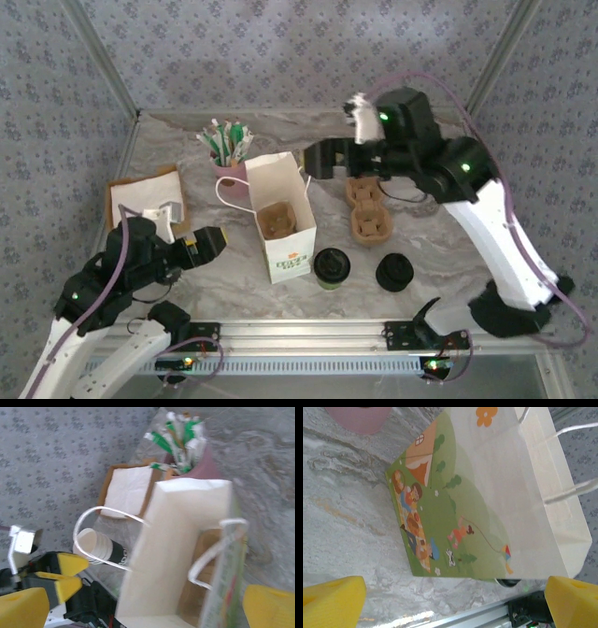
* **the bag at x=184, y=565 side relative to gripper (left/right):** right
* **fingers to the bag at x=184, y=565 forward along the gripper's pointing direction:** 0.281 meters
